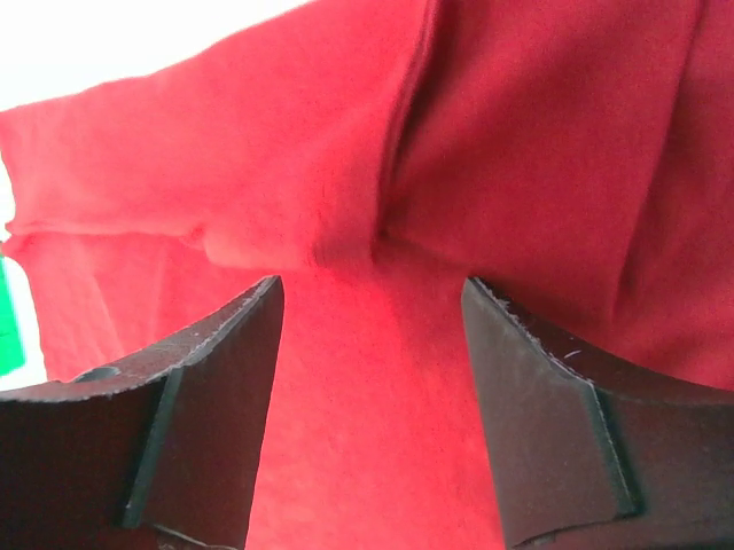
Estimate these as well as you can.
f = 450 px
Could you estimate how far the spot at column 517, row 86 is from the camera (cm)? around 13.3 cm
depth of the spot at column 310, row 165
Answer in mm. around 170 mm
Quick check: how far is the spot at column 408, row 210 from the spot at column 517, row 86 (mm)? around 52 mm
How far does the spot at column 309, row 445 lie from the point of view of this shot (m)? around 0.206 m
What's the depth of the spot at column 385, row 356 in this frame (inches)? around 6.9 in
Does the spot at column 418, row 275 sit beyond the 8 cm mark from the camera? yes
